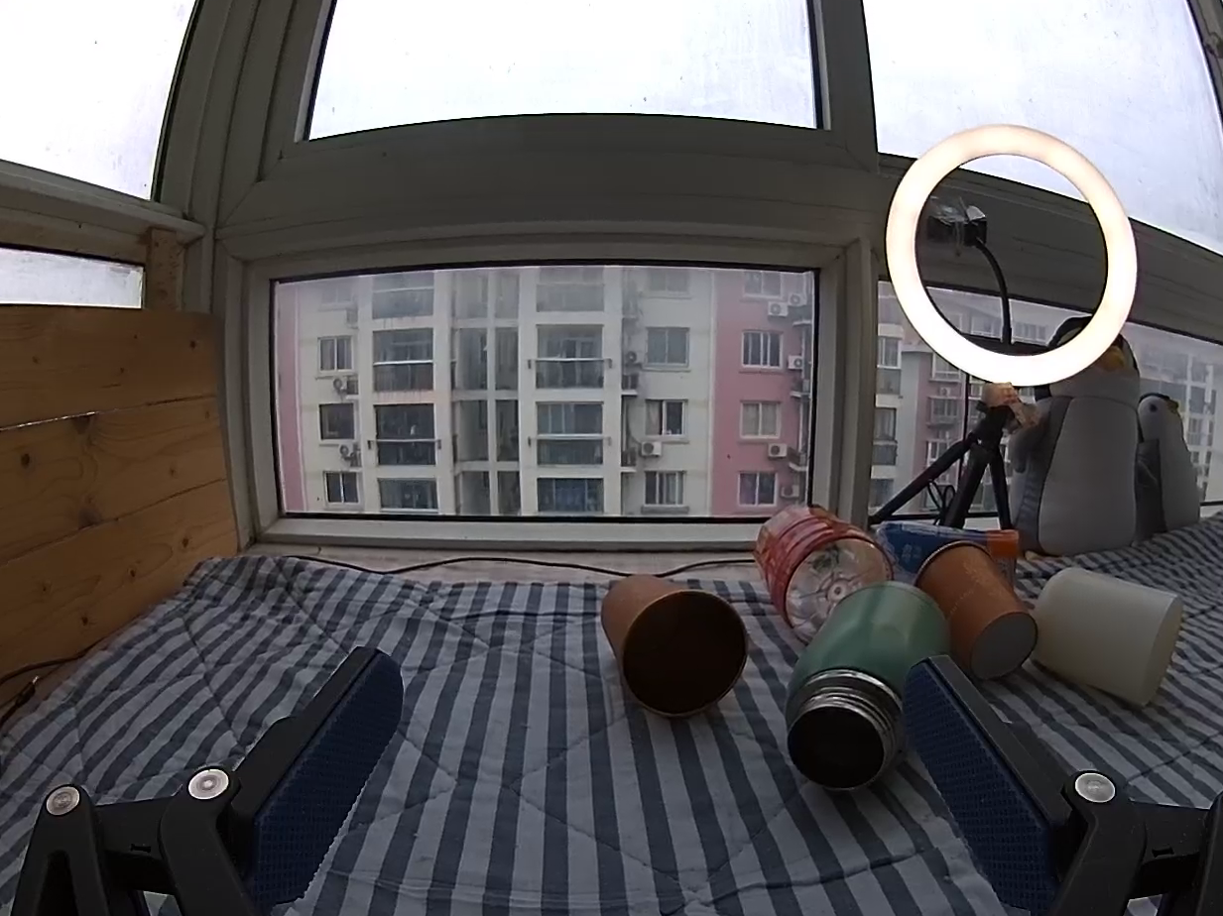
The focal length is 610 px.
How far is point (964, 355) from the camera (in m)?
0.549
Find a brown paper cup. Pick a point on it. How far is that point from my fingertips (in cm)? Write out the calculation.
Where the fingertips would meet: at (652, 632), depth ≈ 13.1 cm
Brown paper cup: at (680, 644), depth ≈ 34.1 cm
Ahead = object depth − fingertip depth = 34.1 − 13.1 = 21.0 cm
Right of the fingertips ≈ 1.6 cm
Down from the fingertips ≈ 6.4 cm
Distance = √(ahead² + right² + down²) = √(21.0² + 1.6² + 6.4²) = 22.0 cm
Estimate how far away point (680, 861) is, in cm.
21.2
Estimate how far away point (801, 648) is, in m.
0.404
